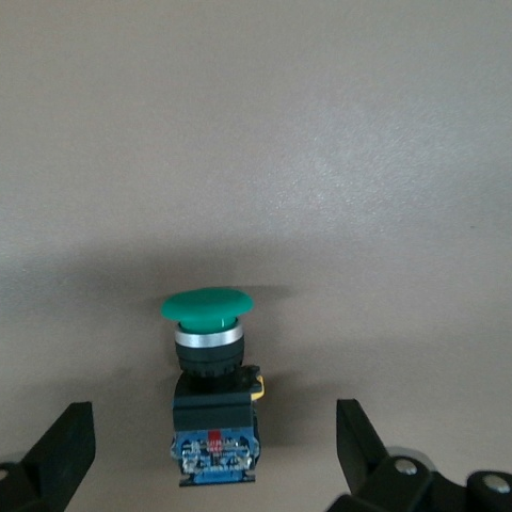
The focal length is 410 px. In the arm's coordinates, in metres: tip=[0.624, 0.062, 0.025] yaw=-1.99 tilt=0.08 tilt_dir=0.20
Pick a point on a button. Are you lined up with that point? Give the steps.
Button: at (210, 390)
Spot straight below the gripper: (215, 407)
Error right in the image ≈ -0.003 m
Error up in the image ≈ 0.004 m
Image right, in the arm's axes = (cos(yaw), sin(yaw)) = (cos(-1.99), sin(-1.99)) = (-0.407, -0.913)
Image up, in the arm's axes = (-sin(yaw), cos(yaw)) = (0.913, -0.407)
Move = error right × image right + error up × image up = -0.003 × (-0.407, -0.913) + 0.004 × (0.913, -0.407) = (0.005, 0.001) m
Goal = tip + move = (0.624, 0.062) + (0.005, 0.001) = (0.629, 0.063) m
Distance to move = √(0.005² + 0.001²) = 0.005 m
Lined up (within 0.02 m)? 0.005 < 0.02, so yes
